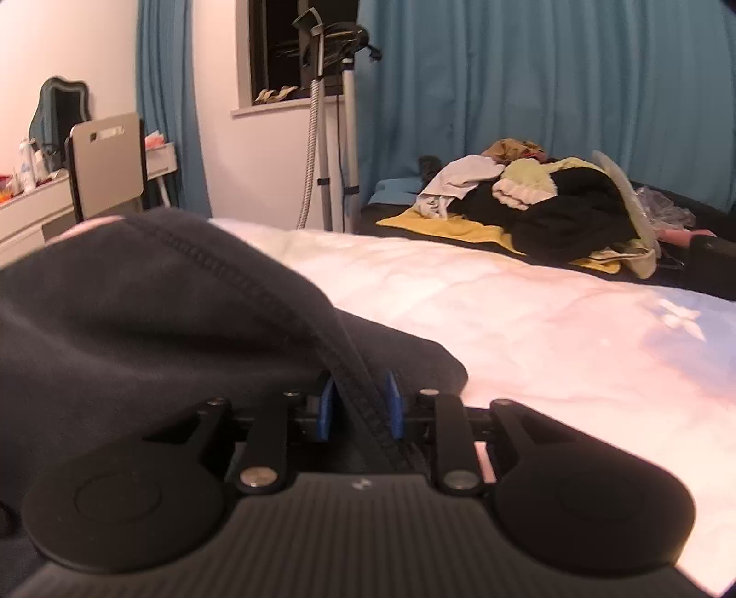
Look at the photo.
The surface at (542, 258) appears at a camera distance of 0.74 metres.
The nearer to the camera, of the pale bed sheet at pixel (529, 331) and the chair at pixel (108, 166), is the pale bed sheet.
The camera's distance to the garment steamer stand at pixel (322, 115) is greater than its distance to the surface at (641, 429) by 0.91 metres.
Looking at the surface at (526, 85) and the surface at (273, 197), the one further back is the surface at (273, 197).
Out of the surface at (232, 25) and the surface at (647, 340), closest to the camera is the surface at (647, 340).
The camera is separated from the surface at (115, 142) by 0.91 metres.
